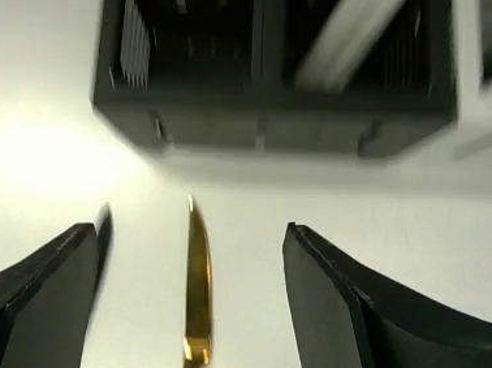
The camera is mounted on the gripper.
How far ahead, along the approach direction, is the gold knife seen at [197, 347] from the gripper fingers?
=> 5.6 centimeters
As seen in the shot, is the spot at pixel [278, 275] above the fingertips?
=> no
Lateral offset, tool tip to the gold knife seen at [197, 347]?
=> right 0.6 centimeters
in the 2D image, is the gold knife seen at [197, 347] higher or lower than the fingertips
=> lower
